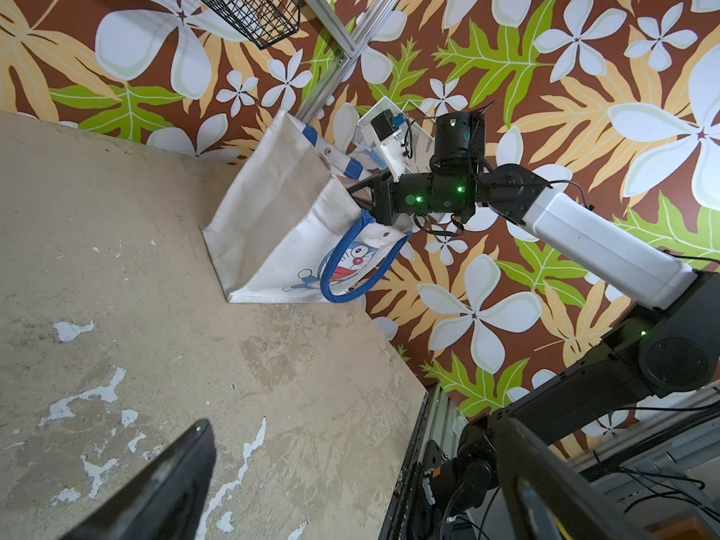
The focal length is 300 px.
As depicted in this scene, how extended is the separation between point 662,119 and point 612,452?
611 mm

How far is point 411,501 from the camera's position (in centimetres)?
45.2

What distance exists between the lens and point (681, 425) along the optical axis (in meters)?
0.57

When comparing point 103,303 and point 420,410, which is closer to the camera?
point 103,303

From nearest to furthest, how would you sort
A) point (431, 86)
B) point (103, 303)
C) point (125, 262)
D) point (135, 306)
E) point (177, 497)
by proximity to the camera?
point (177, 497) → point (103, 303) → point (135, 306) → point (125, 262) → point (431, 86)

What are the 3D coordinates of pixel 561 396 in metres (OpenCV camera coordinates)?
(0.265, 0.156, 0.403)

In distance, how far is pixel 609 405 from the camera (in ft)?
1.24

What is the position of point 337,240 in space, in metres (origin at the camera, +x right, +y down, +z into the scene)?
(-0.035, -0.042, 0.456)

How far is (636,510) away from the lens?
2.099 feet

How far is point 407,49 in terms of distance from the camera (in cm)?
71.8

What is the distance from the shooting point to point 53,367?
26.0cm

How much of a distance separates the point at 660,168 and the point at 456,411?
0.63m

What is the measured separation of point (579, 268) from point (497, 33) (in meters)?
0.50

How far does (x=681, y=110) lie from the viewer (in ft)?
1.79

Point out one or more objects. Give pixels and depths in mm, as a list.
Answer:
- canvas bag [282, 224]: 429 mm

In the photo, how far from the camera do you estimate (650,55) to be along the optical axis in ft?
1.82

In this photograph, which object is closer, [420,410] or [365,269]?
[365,269]

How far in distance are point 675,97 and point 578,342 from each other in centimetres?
46.0
